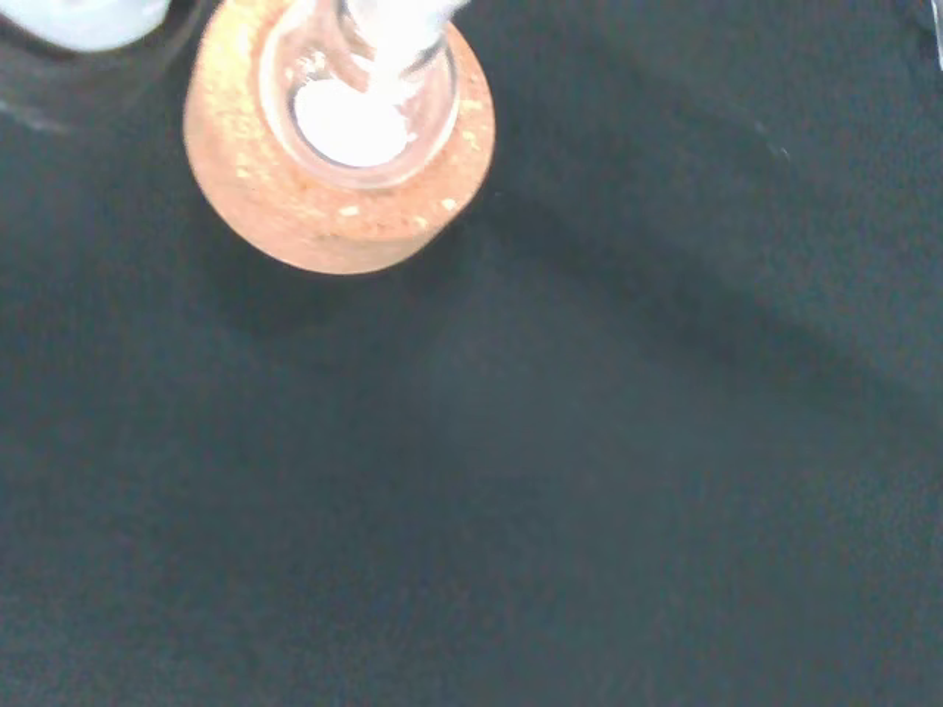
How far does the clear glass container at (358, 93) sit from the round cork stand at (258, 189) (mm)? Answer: Roughly 33 millimetres
